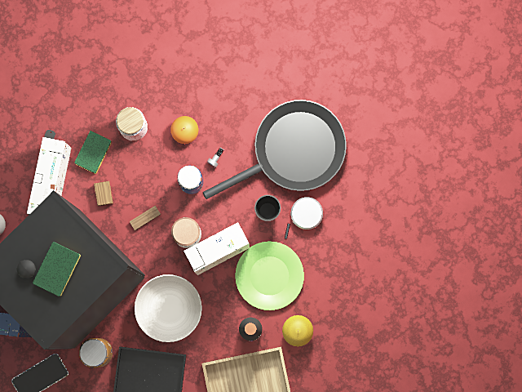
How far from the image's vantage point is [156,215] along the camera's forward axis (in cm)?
459.6

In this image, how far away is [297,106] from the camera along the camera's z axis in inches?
181.53

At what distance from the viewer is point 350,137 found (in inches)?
182.25

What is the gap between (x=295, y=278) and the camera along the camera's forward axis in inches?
180.58

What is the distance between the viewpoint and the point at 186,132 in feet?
14.973

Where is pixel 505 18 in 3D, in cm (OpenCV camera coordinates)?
(65.1, -47.3, 465.6)

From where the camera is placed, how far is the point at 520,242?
460.6 cm

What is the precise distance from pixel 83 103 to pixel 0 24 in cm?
30.9

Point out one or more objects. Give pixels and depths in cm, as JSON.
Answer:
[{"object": "cup", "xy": [267, 207], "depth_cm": 460.9}, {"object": "box", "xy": [217, 248], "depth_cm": 439.4}]

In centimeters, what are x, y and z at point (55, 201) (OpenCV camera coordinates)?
(-47.5, 1.2, 403.0)

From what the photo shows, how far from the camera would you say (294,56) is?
182.96 inches

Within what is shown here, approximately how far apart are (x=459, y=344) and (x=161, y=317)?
78.7cm

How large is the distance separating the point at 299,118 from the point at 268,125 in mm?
85

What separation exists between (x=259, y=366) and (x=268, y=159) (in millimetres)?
544

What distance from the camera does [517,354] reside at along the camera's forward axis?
15.031ft
